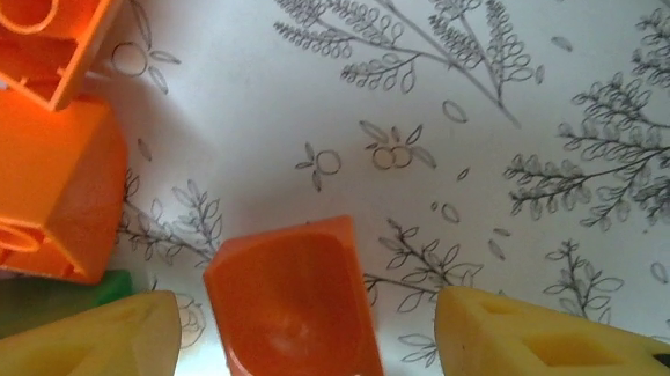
I need to point straight at the smooth orange brick located at [285, 288]. How much left/right, how much up/down?
0.5 centimeters left, 0.1 centimeters up

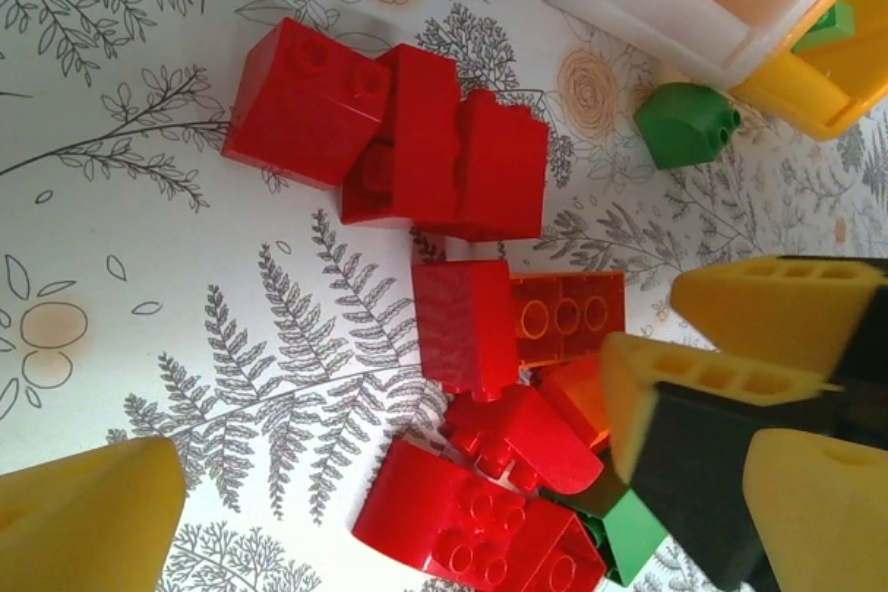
I need to point straight at the red plastic lego brick located at [312, 97]. How much left/right, how much up/down?
A. 3.7 centimeters right, 4.4 centimeters up
B. 3.7 centimeters right, 4.4 centimeters down
C. 3.7 centimeters left, 4.4 centimeters up
D. 3.7 centimeters left, 4.4 centimeters down
C. 3.7 centimeters left, 4.4 centimeters up

